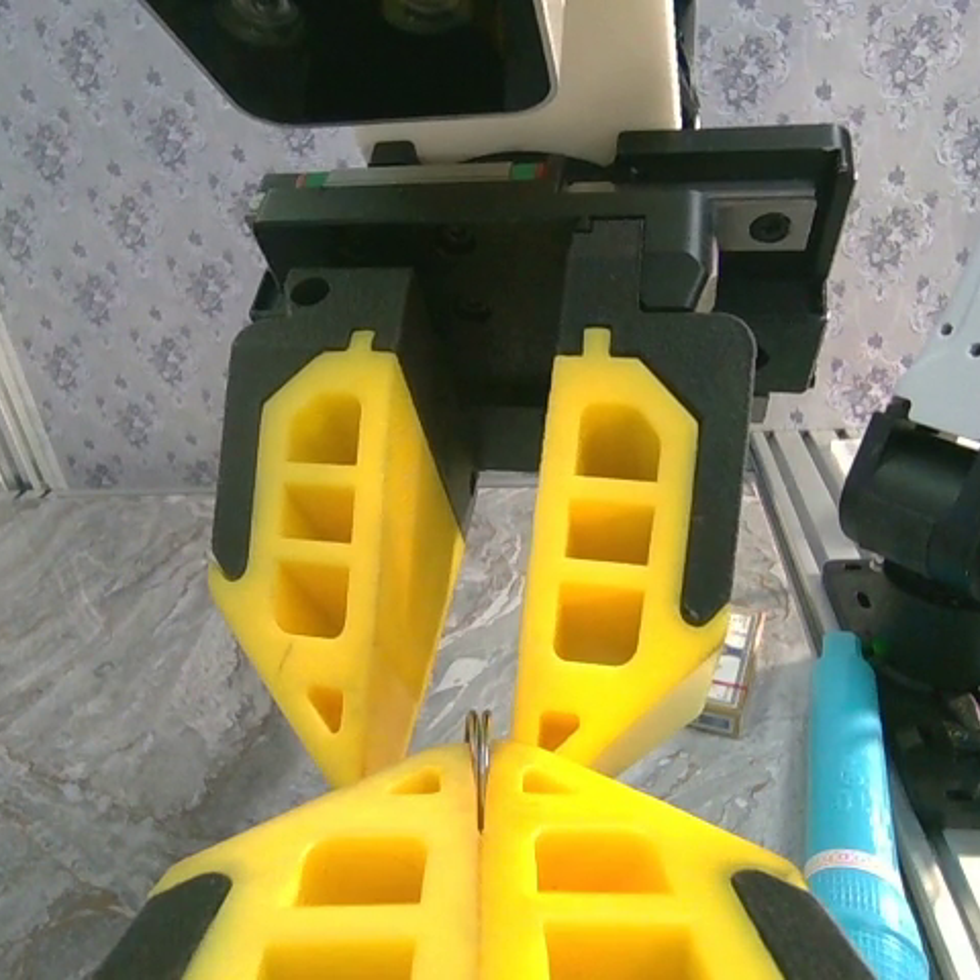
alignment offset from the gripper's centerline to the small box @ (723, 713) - right: 12.9 cm and down: 20.6 cm
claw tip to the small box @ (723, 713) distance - 34.9 cm
